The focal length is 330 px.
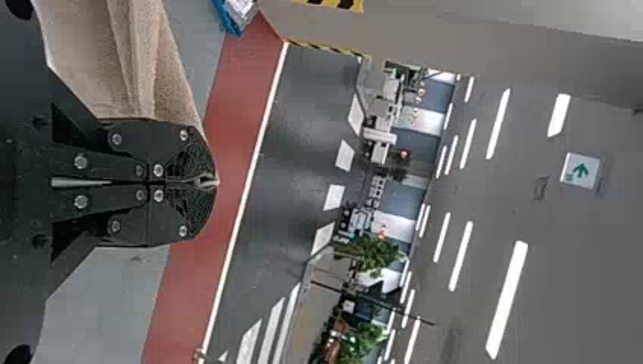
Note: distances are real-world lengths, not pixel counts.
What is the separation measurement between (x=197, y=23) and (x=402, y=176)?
42.179 feet

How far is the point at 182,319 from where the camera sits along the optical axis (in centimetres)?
250.6

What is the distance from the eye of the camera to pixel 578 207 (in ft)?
8.653

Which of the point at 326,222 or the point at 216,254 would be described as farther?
the point at 326,222

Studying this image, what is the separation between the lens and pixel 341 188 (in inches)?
313.87

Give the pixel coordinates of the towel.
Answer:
(143, 69)

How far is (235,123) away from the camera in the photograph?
8.213ft

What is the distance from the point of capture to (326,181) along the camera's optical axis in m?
6.174

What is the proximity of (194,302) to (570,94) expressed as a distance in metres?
3.207

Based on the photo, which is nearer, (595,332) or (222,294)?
(595,332)

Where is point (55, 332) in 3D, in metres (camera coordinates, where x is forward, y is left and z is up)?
(1.424, 1.181, -0.664)

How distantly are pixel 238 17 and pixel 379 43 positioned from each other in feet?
3.220

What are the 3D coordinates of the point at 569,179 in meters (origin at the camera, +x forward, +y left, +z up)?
(2.444, -1.821, 0.007)

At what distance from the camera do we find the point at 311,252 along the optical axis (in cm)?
653.0

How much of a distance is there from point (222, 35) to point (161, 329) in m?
2.017

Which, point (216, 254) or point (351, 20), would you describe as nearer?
point (351, 20)

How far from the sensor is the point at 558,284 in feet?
8.555

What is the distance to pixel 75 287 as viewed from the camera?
1.454m
